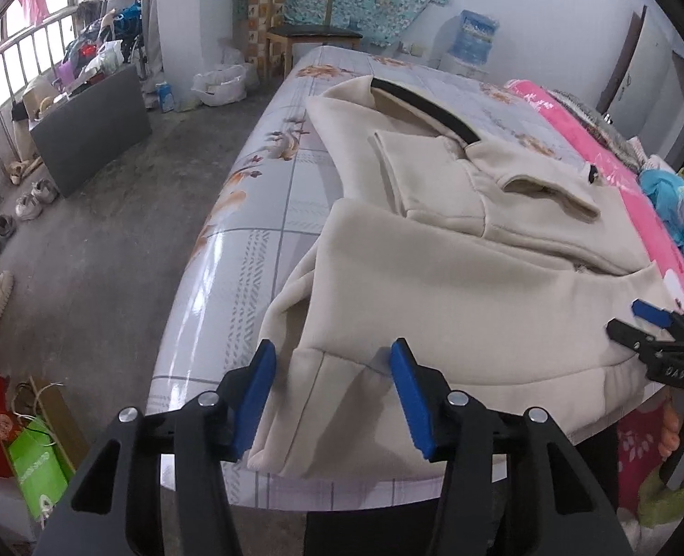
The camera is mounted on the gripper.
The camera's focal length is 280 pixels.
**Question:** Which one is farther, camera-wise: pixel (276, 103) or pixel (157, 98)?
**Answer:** pixel (157, 98)

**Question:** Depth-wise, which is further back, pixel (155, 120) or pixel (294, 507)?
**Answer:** pixel (155, 120)

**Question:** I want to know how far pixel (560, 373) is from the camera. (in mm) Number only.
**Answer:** 134

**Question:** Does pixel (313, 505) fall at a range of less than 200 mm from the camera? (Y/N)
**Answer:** Y.

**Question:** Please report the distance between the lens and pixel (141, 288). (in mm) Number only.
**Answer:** 630

